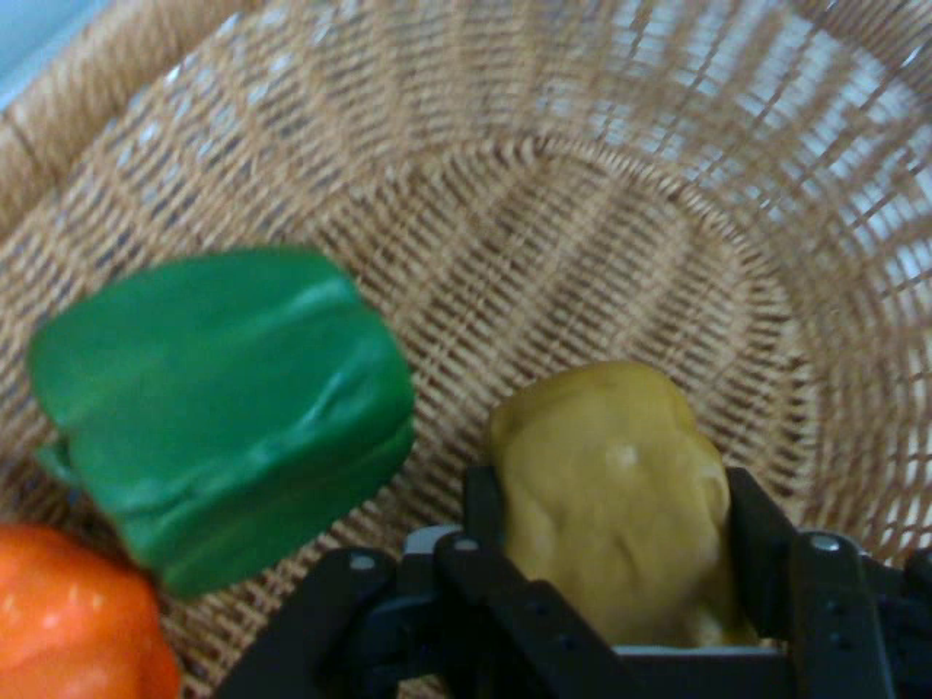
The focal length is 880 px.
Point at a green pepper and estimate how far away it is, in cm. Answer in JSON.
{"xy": [224, 393], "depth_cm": 19.6}
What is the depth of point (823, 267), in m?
0.264
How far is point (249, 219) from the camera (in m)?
0.272
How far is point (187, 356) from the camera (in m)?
0.197
